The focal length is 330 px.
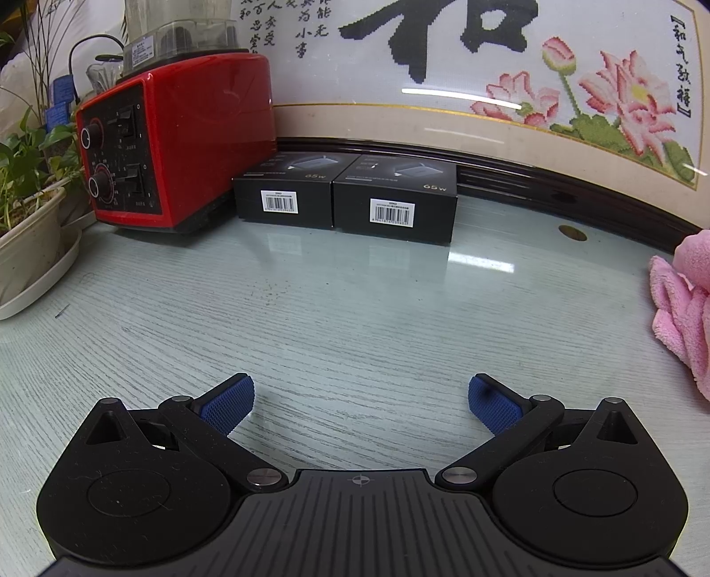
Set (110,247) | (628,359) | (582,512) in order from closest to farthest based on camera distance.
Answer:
(582,512) < (628,359) < (110,247)

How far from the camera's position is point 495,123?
31.8cm

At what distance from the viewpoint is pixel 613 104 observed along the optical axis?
9.88 inches

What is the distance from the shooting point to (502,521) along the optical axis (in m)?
0.045

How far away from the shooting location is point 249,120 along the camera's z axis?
29.6 cm

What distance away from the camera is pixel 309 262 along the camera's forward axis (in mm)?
249

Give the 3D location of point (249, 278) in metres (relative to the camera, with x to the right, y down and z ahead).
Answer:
(-0.083, -0.016, 0.235)

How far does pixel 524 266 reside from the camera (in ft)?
0.827

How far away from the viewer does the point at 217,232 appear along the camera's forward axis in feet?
0.958

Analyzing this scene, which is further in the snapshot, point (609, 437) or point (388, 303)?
point (388, 303)

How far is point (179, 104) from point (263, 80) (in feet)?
0.419

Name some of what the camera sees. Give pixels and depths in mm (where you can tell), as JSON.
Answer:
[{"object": "towel", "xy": [684, 302]}, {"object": "pale planter", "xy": [27, 249]}, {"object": "red appliance", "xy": [178, 147], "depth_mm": 221}]

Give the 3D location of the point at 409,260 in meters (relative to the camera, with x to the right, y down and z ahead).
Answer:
(0.036, -0.030, 0.253)

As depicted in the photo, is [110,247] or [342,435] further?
[110,247]

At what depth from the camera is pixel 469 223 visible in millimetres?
308

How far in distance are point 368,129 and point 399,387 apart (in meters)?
0.325

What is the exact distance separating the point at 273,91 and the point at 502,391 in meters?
0.453

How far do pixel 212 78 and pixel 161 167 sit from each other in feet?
0.319
